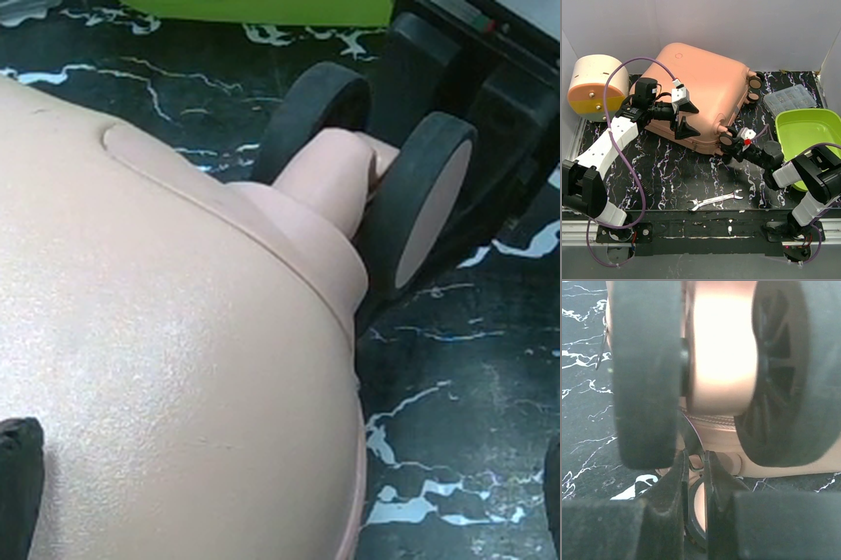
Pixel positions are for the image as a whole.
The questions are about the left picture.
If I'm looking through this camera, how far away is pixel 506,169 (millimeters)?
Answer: 267 mm
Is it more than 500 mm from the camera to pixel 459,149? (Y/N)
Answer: N
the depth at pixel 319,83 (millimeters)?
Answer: 235 mm
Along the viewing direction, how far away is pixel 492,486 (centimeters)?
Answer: 38.0 cm
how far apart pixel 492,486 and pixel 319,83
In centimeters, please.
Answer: 22.4 cm
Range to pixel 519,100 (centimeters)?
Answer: 25.4 cm
